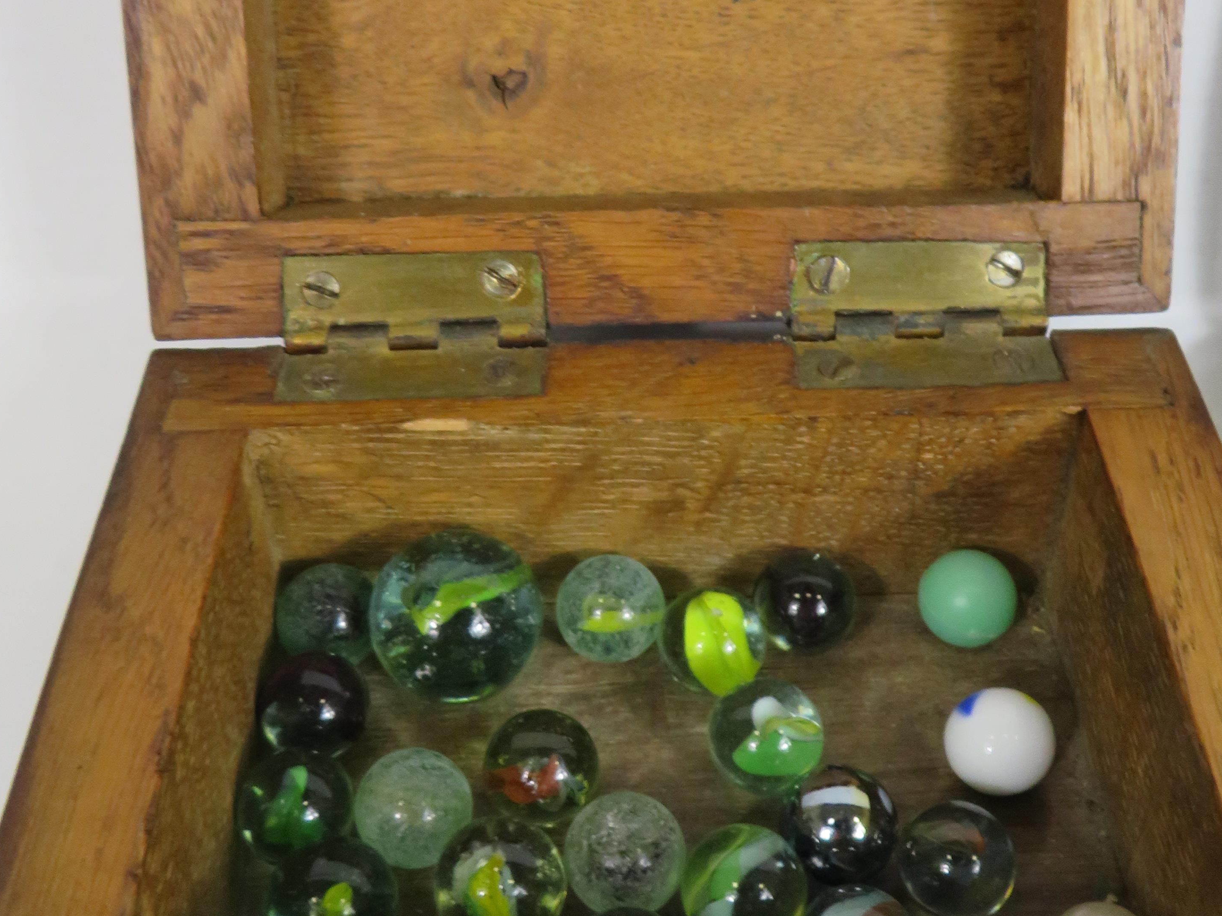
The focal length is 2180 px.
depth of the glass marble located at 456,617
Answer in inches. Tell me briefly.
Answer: Depth: 12.2 inches.
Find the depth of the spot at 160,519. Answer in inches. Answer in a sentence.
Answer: That's 12.1 inches.
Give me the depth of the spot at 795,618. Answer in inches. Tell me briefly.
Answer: About 12.6 inches from the camera.
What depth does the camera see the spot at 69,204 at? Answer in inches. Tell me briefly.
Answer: Looks like 14.8 inches.
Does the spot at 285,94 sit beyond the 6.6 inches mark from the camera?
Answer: yes
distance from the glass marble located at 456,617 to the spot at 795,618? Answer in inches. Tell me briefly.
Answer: 2.0 inches
